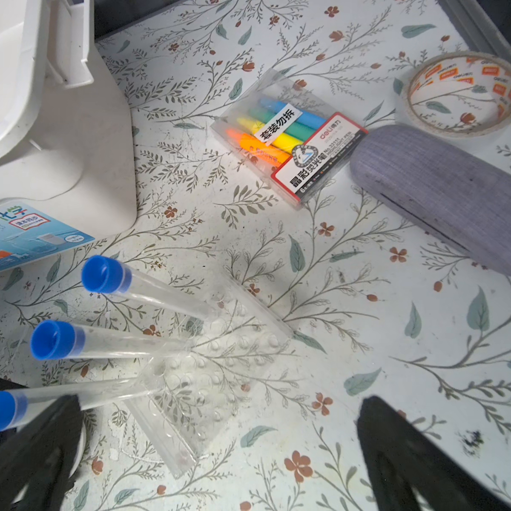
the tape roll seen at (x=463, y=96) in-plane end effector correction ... Right: 23.6 cm / up: 8.6 cm.
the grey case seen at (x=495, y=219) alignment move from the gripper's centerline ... Right: 19.6 cm / up: 1.4 cm.
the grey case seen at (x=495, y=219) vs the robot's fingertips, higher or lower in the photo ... Higher.
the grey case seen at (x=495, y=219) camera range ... 20.2 cm.
